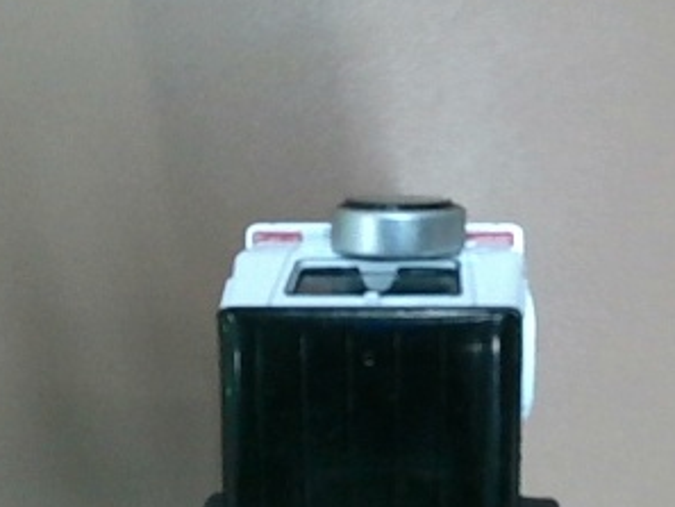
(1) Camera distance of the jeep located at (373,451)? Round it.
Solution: 13 centimeters
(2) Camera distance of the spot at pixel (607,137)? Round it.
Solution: 26 centimeters
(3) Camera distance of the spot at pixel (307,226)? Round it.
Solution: 16 centimeters
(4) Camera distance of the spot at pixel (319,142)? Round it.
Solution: 26 centimeters
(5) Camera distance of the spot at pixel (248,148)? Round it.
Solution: 26 centimeters
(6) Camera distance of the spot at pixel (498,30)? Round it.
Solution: 26 centimeters
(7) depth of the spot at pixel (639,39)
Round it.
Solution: 26 centimeters
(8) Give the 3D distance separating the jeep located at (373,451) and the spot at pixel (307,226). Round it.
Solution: 5 centimeters
